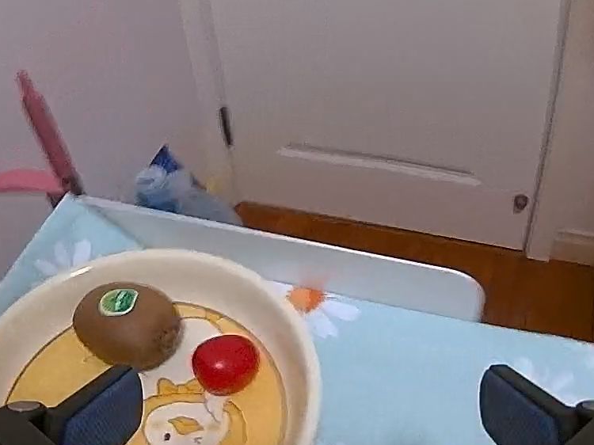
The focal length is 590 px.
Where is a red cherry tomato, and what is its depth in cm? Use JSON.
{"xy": [226, 364], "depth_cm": 29.1}
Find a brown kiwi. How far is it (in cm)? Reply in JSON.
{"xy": [127, 325], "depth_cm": 29.8}
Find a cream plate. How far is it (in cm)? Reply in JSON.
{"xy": [180, 265], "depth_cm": 34.3}
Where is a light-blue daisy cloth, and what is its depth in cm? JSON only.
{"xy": [418, 364], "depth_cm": 31.3}
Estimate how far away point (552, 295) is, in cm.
129.6
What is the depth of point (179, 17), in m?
1.259
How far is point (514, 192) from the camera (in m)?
1.290
